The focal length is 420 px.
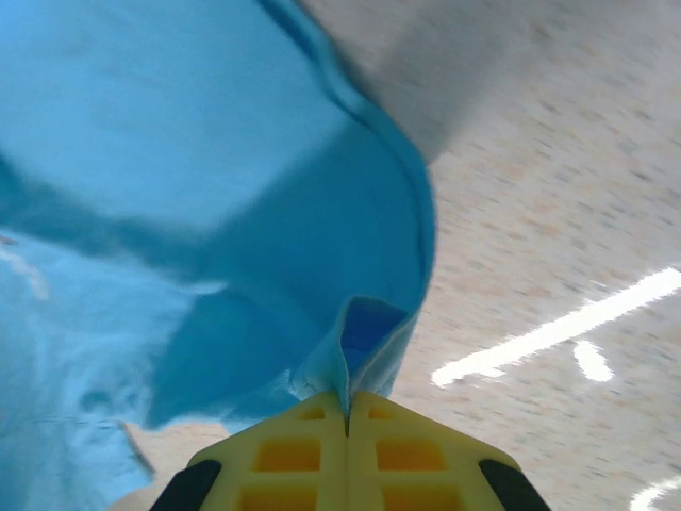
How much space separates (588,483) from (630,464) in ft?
0.07

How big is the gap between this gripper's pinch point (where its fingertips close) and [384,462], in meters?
0.02

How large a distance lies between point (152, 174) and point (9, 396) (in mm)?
361

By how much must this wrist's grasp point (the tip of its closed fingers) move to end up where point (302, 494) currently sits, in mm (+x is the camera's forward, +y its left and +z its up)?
(-35, 7, 2)

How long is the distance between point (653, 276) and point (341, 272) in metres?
0.12

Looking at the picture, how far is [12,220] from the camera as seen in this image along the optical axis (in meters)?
0.27

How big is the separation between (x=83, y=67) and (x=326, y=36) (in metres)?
0.14

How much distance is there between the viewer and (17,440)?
444mm

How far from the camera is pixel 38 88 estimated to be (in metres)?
0.23

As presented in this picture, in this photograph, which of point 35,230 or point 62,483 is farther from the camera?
point 62,483

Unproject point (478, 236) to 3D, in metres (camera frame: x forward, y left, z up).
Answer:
(0.158, -0.052, 0.009)

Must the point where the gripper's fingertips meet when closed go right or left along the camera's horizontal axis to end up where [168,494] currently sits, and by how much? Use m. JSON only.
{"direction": "left", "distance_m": 0.024}

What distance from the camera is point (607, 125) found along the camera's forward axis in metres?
0.12

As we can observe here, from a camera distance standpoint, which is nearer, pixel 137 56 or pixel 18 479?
pixel 137 56

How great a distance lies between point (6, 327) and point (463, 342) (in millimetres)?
405

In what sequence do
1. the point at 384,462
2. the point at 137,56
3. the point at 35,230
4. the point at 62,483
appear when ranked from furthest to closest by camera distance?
the point at 62,483 > the point at 35,230 > the point at 137,56 > the point at 384,462

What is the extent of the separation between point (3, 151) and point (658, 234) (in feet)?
1.15

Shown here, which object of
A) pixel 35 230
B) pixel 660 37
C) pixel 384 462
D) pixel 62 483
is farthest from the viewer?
pixel 62 483

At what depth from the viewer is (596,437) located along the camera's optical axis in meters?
0.17

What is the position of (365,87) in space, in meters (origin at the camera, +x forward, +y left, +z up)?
(0.154, -0.009, 0.064)

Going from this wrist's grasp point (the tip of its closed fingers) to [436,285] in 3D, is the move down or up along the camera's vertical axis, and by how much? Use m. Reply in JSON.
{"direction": "up", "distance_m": 0.024}

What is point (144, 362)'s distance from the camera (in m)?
0.30

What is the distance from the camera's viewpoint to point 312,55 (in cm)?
15.6

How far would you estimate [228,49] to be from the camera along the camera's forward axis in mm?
171

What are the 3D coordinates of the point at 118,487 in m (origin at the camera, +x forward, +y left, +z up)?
(0.415, 0.225, -0.229)

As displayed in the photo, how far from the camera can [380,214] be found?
0.569 ft

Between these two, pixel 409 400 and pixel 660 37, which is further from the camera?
pixel 409 400
